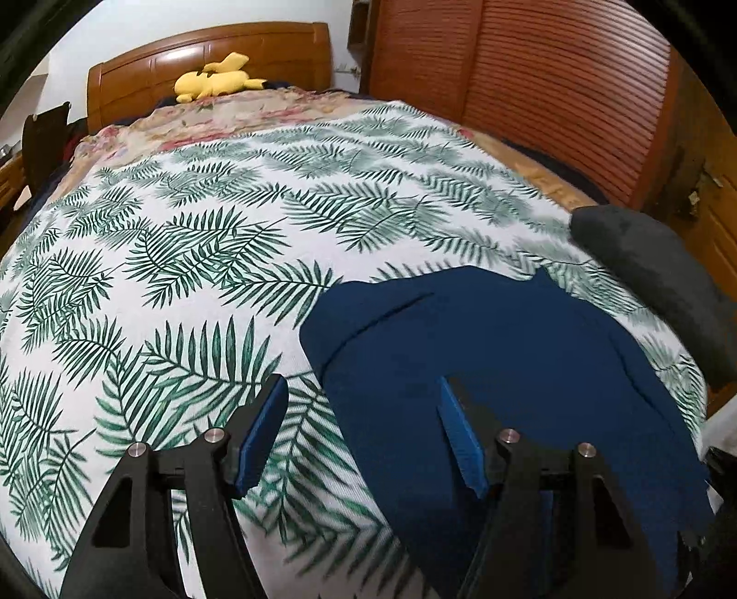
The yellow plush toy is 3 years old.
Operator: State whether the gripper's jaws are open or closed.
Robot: Open
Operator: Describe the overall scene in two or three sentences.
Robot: A bed with a wooden headboard is covered by a white spread with a green leaf print, and a navy piece of clothing lies on it near the gripper's fingers. A yellow plush toy rests at the head of the bed, and a dark grey cushion-like item sits at the right edge. Brown slatted wooden doors stand in the background.
Operator: Ranking point (x=141, y=249) and point (x=383, y=96) by distance from the camera, which comes out farther?
Robot: Point (x=383, y=96) sits farther back.
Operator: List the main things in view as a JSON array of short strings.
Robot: ["bed", "wooden headboard", "leaf-print bedspread", "navy garment", "dark grey cushion-like item", "yellow plush toy", "slatted wooden doors", "gripper fingers"]
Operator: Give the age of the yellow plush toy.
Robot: 3 years
